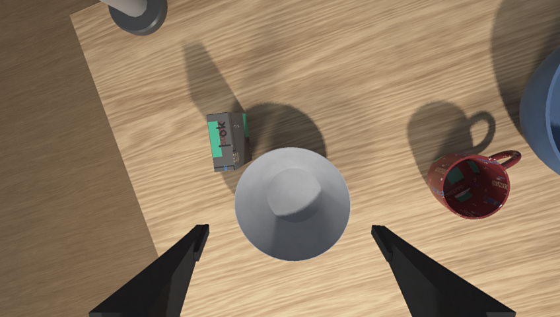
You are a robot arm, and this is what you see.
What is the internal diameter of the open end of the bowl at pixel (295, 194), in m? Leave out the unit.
0.164
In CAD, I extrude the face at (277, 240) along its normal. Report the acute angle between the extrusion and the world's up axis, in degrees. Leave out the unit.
59
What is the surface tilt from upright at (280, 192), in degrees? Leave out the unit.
90
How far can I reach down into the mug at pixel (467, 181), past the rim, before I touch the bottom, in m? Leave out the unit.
0.078
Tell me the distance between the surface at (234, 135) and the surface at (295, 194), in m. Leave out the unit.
0.151
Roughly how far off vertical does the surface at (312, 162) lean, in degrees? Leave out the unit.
31
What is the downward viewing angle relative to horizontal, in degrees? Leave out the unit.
81
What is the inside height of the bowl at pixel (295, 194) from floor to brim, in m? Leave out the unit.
0.064
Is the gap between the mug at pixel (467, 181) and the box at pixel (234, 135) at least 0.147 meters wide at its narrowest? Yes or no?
Yes.
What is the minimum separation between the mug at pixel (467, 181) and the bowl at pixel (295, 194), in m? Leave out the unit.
0.117
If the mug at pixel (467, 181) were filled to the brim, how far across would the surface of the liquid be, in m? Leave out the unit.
0.079
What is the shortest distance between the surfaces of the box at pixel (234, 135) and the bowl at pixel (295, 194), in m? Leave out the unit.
0.006
